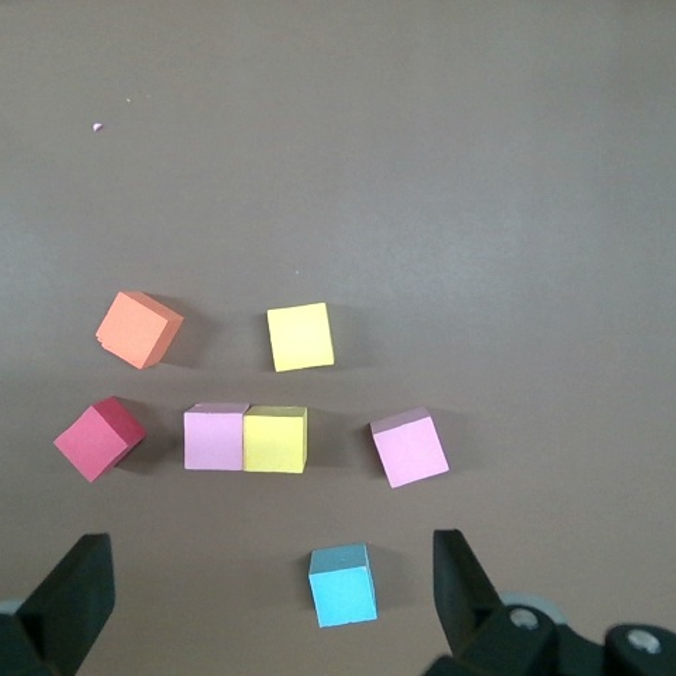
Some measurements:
Q: Is the orange block at column 140, row 327 more than 700 millimeters distant from the gripper fingertips along a straight line? (yes/no)
A: No
Q: The light blue block at column 342, row 590 stays where it is. Does the purple block at column 214, row 426 need to be moved left or right to reach it?
A: right
Q: Considering only the image's vertical axis, to reach the orange block at column 140, row 327, which way does the light blue block at column 342, row 590 need to move?
A: up
